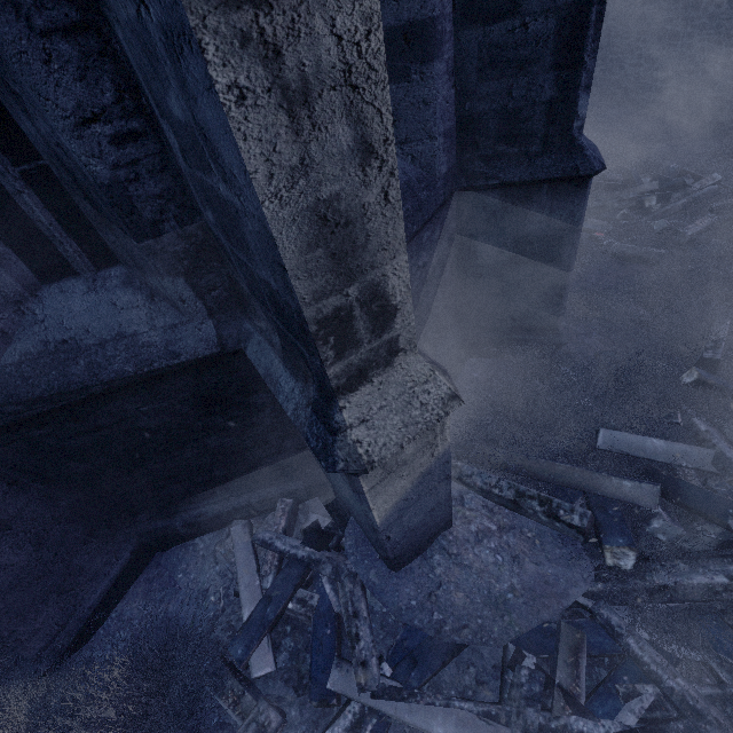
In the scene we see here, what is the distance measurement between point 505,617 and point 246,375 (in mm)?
2572

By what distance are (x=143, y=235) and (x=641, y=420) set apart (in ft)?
15.1

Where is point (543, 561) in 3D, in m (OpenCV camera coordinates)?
(1.45, 1.60, 2.99)

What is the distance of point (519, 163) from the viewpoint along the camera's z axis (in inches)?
139

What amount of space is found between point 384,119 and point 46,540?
164 inches

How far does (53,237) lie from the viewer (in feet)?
7.80

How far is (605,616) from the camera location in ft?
9.16

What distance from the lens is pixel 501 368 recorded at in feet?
15.2

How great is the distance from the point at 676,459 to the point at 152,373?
4431 mm

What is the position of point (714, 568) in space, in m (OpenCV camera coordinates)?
(2.57, 1.50, 2.71)

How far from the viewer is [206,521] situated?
3961mm

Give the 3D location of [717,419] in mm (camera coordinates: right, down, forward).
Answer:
(3343, 507, 3490)

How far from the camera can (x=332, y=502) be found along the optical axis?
373 cm

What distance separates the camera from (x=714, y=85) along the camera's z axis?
8.73 meters

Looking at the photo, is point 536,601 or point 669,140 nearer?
point 536,601

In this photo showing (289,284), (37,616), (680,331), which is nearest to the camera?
(289,284)

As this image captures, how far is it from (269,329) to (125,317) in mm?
1134

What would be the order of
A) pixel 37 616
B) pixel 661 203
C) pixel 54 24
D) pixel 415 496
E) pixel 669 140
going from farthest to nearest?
pixel 669 140 > pixel 661 203 > pixel 37 616 > pixel 415 496 > pixel 54 24

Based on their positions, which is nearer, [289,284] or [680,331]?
[289,284]

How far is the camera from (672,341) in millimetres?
4465

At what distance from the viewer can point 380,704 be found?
106 inches

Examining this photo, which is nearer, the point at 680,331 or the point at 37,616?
the point at 37,616

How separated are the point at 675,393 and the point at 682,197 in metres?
4.88
